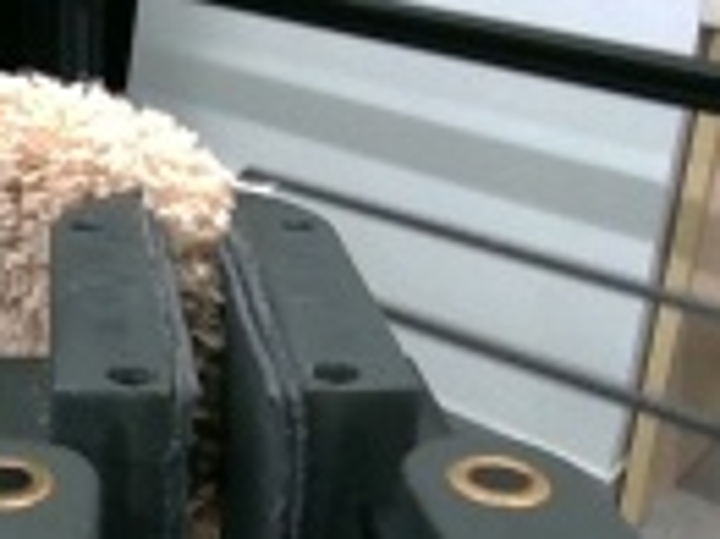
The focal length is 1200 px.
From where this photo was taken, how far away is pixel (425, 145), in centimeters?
Pixel (425, 145) sits about 163 cm away.
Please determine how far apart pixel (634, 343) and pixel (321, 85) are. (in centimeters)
It comes to 52 cm.
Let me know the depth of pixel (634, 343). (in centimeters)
158 cm, roughly.
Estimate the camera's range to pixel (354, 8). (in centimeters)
About 127 cm.
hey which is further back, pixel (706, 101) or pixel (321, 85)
Pixel (321, 85), I'd say.
